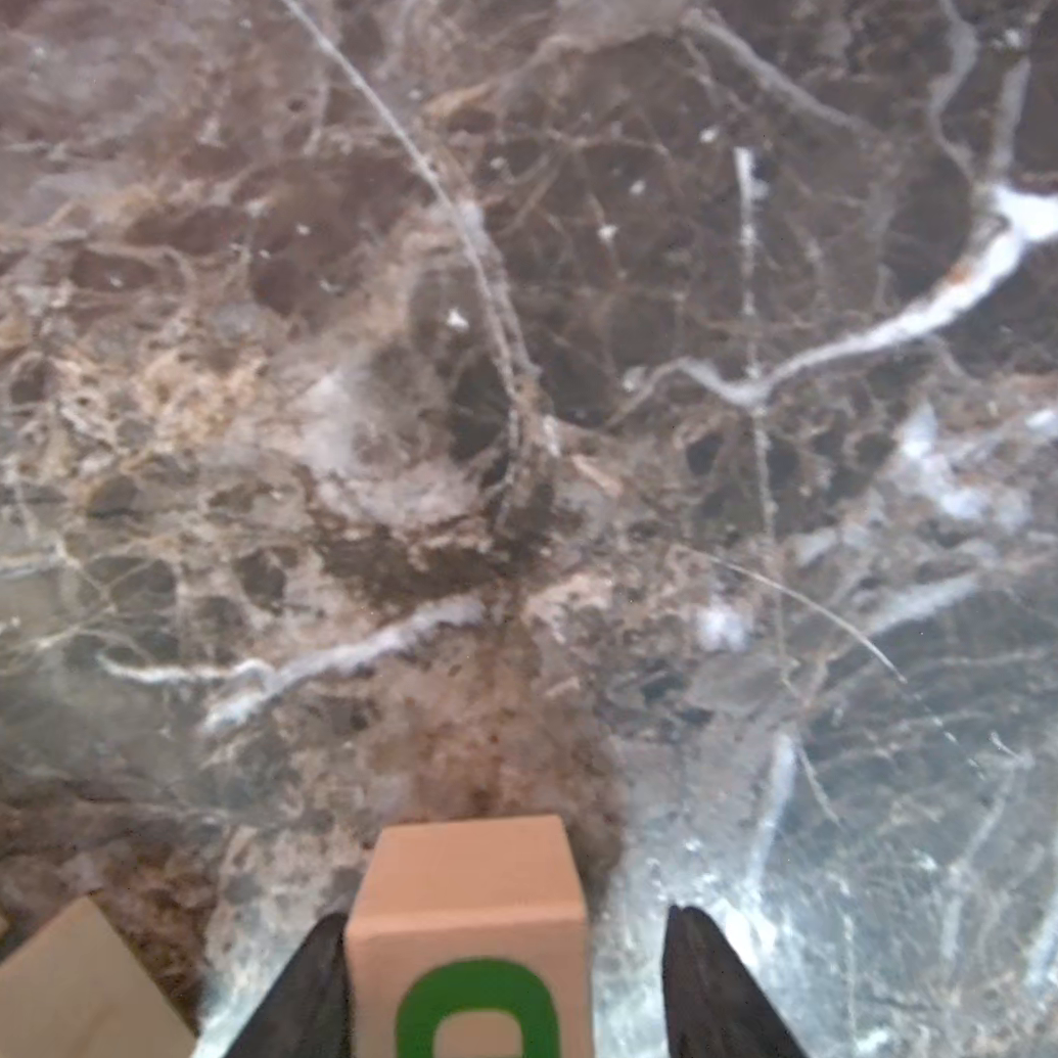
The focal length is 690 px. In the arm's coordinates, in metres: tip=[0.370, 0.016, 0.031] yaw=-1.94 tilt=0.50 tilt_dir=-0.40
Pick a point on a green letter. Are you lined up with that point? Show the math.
Green letter: at (475, 982)
Going straight down, the gripper lands at: (508, 946)
Error right in the picture ≈ -0.004 m
Error up in the picture ≈ 0.002 m
Picture right, in the arm's axes = (cos(yaw), sin(yaw)) = (cos(-1.94), sin(-1.94)) = (-0.361, -0.933)
Picture up, in the arm's axes = (-sin(yaw), cos(yaw)) = (0.933, -0.361)
Move = error right * picture right + error up * picture up = -0.004 * (-0.361, -0.933) + 0.002 * (0.933, -0.361) = (0.003, 0.003) m
Target = tip + move = (0.370, 0.016) + (0.003, 0.003) = (0.373, 0.019) m
Length of the move = sqrt(0.003^2 + 0.003^2) = 0.004 m
Lined up (within 0.02 m)? 0.004 < 0.02, so yes
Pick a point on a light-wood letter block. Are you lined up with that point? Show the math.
Light-wood letter block: at (468, 918)
Going straight down, the gripper lands at: (508, 946)
Error right in the picture ≈ -0.005 m
Error up in the picture ≈ 0.009 m
Picture right, in the arm's axes = (cos(yaw), sin(yaw)) = (cos(-1.94), sin(-1.94)) = (-0.361, -0.933)
Picture up, in the arm's axes = (-sin(yaw), cos(yaw)) = (0.933, -0.361)
Move = error right * picture right + error up * picture up = -0.005 * (-0.361, -0.933) + 0.009 * (0.933, -0.361) = (0.010, 0.001) m
Target = tip + move = (0.370, 0.016) + (0.010, 0.001) = (0.380, 0.017) m
Length of the move = sqrt(0.010^2 + 0.001^2) = 0.010 m
Lined up (within 0.02 m)? 0.010 < 0.02, so yes
